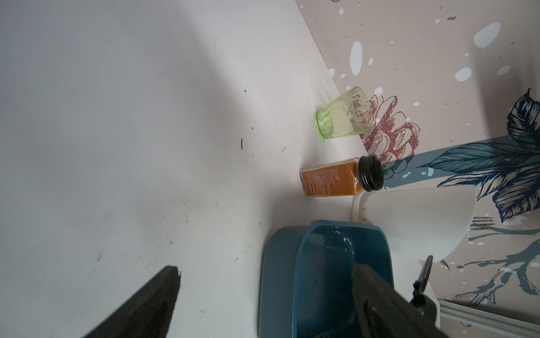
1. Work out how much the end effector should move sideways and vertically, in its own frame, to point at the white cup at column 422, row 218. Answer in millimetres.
To line the gripper up with the white cup at column 422, row 218 in its own frame, it should move 247 millimetres to the right and 118 millimetres down.
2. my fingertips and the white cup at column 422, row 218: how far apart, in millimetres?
It measures 322 millimetres.
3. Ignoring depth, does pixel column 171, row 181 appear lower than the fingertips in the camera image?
No.
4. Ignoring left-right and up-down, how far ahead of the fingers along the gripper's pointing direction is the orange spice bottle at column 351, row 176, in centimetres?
15.0 centimetres ahead.
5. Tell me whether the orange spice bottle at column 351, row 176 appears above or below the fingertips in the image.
The orange spice bottle at column 351, row 176 appears above the fingertips in the image.
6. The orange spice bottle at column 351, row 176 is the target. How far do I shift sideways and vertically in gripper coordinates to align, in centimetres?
It's 11.0 centimetres to the right and 3.5 centimetres down.
